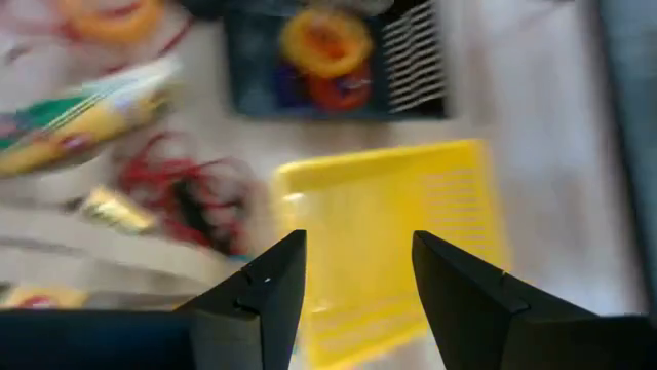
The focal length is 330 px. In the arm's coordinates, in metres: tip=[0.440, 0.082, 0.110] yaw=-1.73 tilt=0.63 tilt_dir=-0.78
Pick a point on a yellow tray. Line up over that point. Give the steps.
Yellow tray: pixel (365, 196)
Going straight down, the gripper lands at: (272, 237)
Error right in the image ~ 0.070 m
Error up in the image ~ 0.030 m
Image right, in the arm's axes = (cos(yaw), sin(yaw)) = (cos(-1.73), sin(-1.73)) = (-0.159, -0.987)
Image up, in the arm's axes = (-sin(yaw), cos(yaw)) = (0.987, -0.159)
Move = error right * image right + error up * image up = 0.070 * (-0.159, -0.987) + 0.030 * (0.987, -0.159) = (0.018, -0.074) m
Target = tip + move = (0.440, 0.082) + (0.018, -0.074) = (0.458, 0.008) m
Length of the move = sqrt(0.018**2 + (-0.074)**2) = 0.076 m
Lined up already (within 0.02 m)? 0.076 >= 0.02, so no
